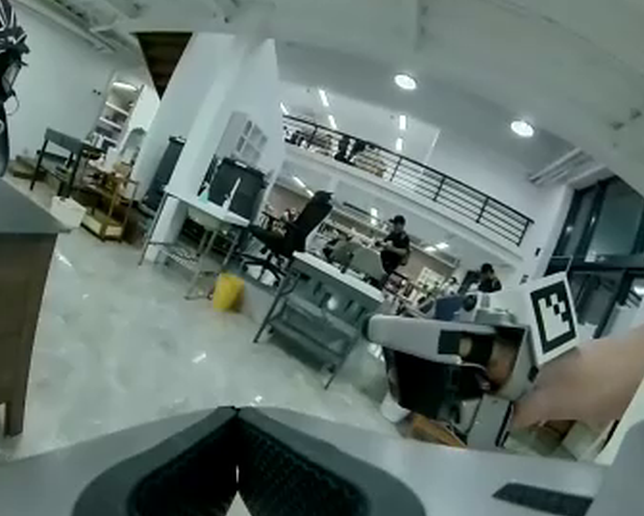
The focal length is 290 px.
camera depth of the point at 233,255 (feet): 9.2
depth margin the point at 145,206 over the point at 18,439 (feet): 7.5
distant one of the point at 72,347, the point at 187,6: point at 187,6
the point at 150,205 z-depth (feet): 9.5
straight-line distance the point at 233,255 to the point at 145,206 (feet): 3.9
